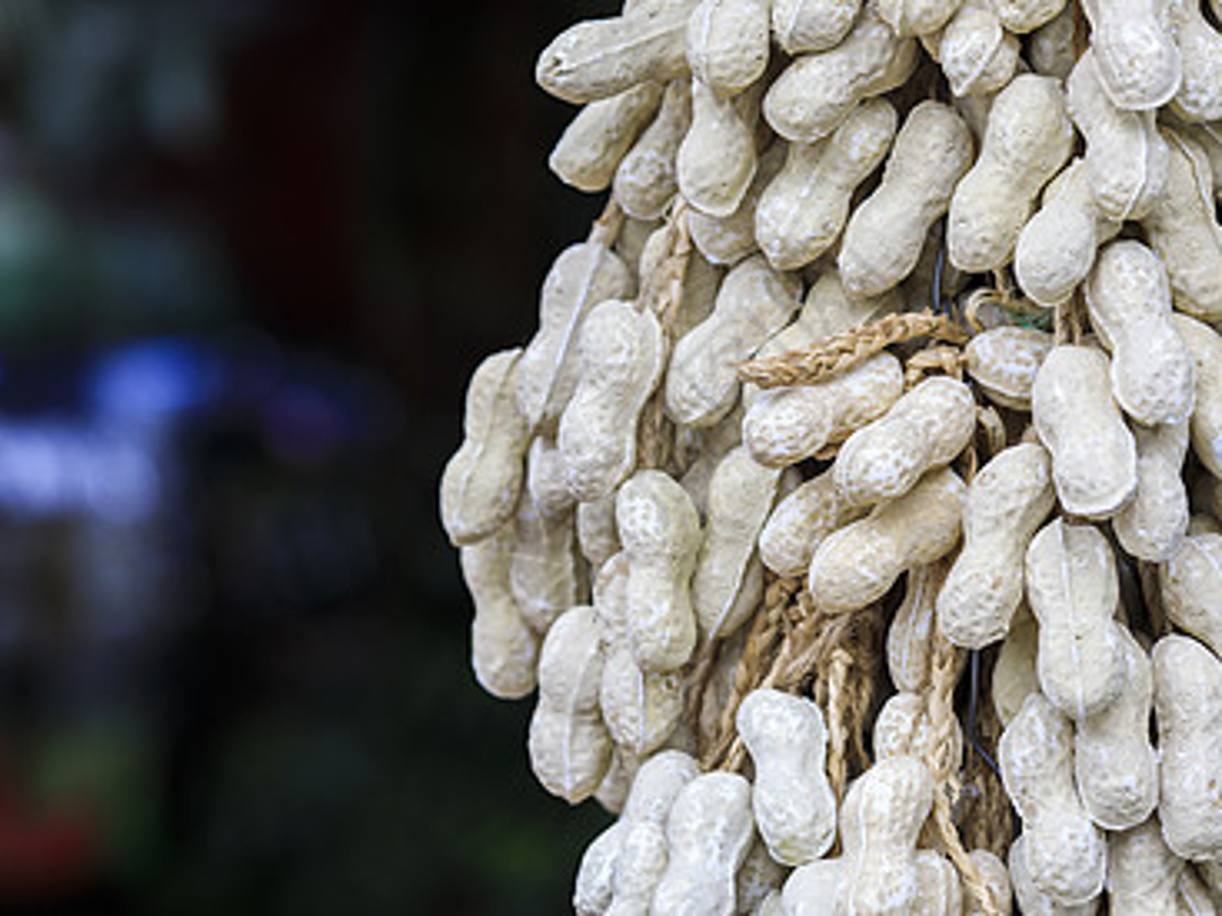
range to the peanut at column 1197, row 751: 20.5 inches
